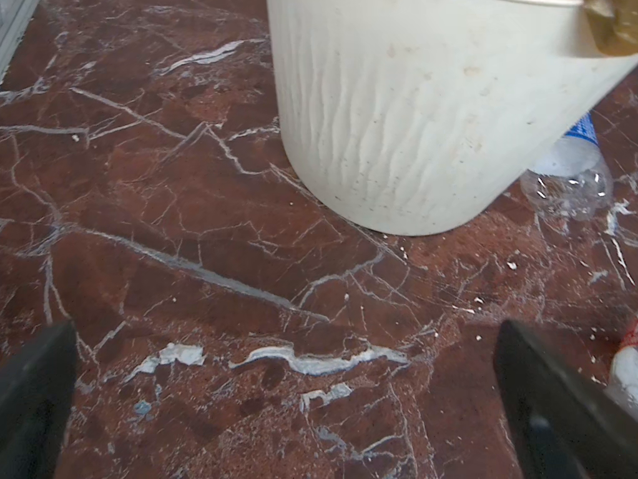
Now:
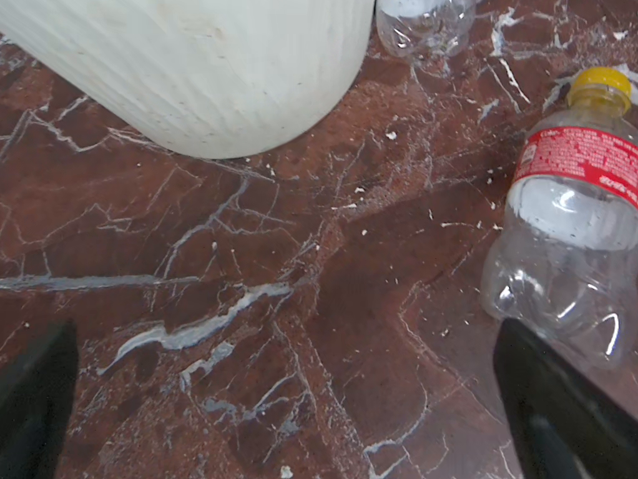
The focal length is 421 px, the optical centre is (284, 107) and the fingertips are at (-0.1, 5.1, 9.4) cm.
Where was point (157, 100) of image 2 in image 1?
[383, 169]
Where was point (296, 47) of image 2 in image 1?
[500, 173]
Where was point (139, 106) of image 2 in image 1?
[360, 166]
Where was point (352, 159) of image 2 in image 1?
[475, 271]
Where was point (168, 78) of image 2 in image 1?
[413, 159]
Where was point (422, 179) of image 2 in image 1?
[534, 313]
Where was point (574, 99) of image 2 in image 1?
out of view
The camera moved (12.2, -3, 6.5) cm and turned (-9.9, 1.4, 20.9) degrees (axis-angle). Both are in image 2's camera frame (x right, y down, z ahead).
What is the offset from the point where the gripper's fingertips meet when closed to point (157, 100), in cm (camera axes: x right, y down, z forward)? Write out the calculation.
In image 1: (383, 169)
Lens distortion: small
Corrected for the turn = (383, 169) rotated by (9.9, -1.4, -20.9) degrees = (374, 60)
Shift in x = 374 - 157 = 217 px
Pixels from centre = 374 - 284 = 90 px
Depth = (focal length * move right - pixels from centre * move ahead) / shift = (421 * 12.2 - 90 * 6.5) / 217 = (5136.2 - 585) / 217 = 4551.2 / 217 = 21.0 cm
Right of the camera = (x - centre x) * depth / focal length = (157 - 284) * 21.0 / 421 = -6.3 cm
Down from the camera = (y - centre y) * depth / focal length = (100 - 107) * 21.0 / 421 = -0.3 cm
From the fingertips = (right, down, depth) - fingertips = (-6.3, -0.3, 21.0) - (-0.1, 5.1, 9.4) = (-6.2, -5.4, 11.6) cm
Between the fingers? no
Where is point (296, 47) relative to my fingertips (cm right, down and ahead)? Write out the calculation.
In image 1: (500, 173)
Lens distortion: small
Corrected for the turn = (500, 173) rotated by (9.9, -1.4, -20.9) degrees = (484, 22)
Shift in x = 484 - 296 = 188 px
Pixels from centre = 484 - 284 = 200 px
Depth = (focal length * move right - pixels from centre * move ahead) / shift = (421 * 12.2 - 200 * 6.5) / 188 = (5136.2 - 1300) / 188 = 3836.2 / 188 = 20.4 cm
Right of the camera ~ 0.6 cm
Down from the camera ~ -2.7 cm
From the fingertips = (right, down, depth) - fingertips = (0.6, -2.7, 20.4) - (-0.1, 5.1, 9.4) = (0.7, -7.8, 11.0) cm
Between the fingers? no
